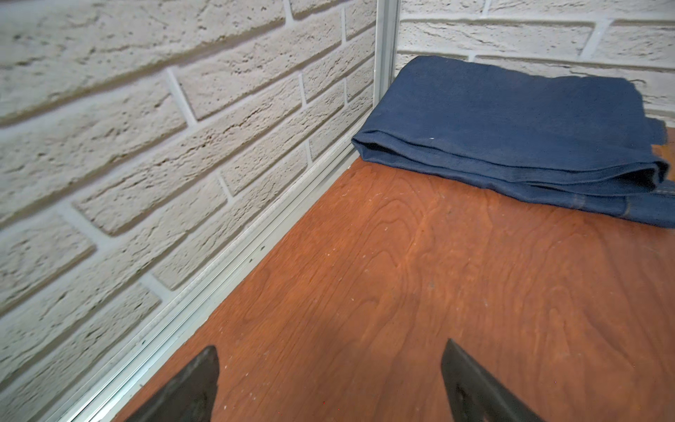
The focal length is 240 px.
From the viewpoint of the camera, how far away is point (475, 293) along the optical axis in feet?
0.67

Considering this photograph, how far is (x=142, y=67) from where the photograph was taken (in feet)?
0.58

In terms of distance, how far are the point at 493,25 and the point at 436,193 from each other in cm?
30.5

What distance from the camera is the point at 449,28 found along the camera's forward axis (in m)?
0.41

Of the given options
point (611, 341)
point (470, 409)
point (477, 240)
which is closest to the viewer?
point (470, 409)

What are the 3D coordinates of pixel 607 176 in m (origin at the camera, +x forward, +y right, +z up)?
(0.238, 0.279, 0.039)

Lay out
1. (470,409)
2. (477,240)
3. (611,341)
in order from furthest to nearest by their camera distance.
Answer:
(477,240) > (611,341) > (470,409)

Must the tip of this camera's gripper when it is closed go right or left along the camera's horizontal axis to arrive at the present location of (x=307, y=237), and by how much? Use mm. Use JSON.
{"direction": "left", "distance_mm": 27}

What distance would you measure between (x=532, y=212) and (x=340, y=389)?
25.7 cm

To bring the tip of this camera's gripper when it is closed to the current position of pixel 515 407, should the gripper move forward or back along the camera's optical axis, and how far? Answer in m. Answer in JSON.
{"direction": "back", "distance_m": 0.032}

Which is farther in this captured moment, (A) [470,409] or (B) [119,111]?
(B) [119,111]

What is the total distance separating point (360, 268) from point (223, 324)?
0.13 metres

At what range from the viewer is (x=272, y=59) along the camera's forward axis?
0.885ft

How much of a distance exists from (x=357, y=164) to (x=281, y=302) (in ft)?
0.68

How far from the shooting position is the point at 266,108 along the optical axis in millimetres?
285

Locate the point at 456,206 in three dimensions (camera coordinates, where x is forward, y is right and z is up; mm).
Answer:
(270, 142, 11)

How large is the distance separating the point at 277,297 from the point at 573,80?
1.540ft

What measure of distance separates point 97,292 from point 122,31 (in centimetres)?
19.2

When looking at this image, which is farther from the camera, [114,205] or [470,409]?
[114,205]

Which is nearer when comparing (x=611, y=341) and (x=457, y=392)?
(x=457, y=392)

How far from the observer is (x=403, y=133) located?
324 mm

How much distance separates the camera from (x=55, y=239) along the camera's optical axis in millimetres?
168

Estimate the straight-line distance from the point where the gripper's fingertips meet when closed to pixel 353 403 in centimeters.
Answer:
9.7

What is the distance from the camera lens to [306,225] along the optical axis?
0.27 meters

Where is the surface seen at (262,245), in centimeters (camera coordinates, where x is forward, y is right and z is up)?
(29.2, -8.6, -3.3)

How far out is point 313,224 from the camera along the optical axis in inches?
10.77

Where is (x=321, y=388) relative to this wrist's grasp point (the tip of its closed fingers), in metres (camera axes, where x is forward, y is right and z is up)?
(0.075, -0.007, -0.063)
